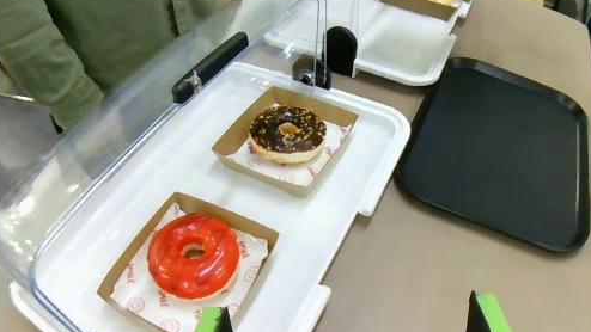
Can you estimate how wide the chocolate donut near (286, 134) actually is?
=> Approx. 3.6 inches
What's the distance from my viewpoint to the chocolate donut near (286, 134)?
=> Approx. 20.4 inches
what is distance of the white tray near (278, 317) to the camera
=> Approx. 15.8 inches
